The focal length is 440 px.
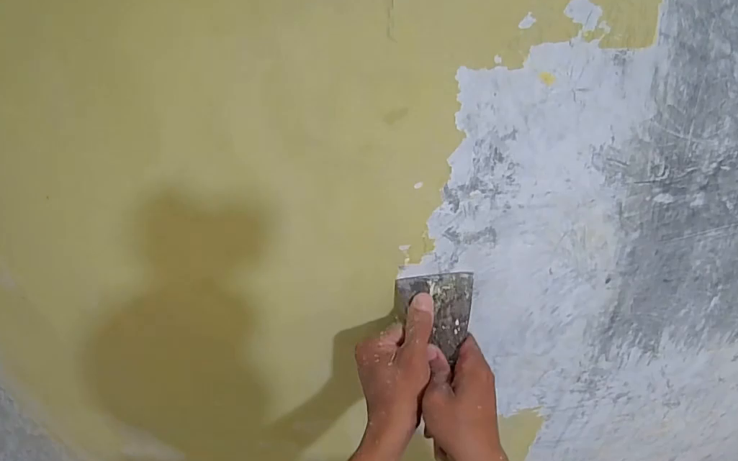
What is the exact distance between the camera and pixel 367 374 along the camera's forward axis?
376mm

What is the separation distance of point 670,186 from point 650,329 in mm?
208

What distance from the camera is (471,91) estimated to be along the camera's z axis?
0.298 meters

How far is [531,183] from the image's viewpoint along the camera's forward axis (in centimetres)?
33.9

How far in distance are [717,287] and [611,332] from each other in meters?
0.148

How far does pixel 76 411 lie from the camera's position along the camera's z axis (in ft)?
2.048

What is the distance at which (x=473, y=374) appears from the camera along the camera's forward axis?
349 millimetres

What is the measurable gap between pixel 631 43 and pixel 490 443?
0.340 meters

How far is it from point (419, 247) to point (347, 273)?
7.0 cm

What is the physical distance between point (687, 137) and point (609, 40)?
117mm

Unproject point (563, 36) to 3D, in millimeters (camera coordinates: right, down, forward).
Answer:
(129, -139, 263)

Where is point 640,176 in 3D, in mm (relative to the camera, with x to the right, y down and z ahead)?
(228, -53, 323)

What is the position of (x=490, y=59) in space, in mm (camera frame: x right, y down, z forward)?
(80, -121, 282)

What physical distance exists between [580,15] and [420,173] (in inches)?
6.74

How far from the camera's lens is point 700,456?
28.10 inches

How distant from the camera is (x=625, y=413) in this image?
557 mm

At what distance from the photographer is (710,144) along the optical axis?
0.972ft

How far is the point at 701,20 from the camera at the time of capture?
0.775ft
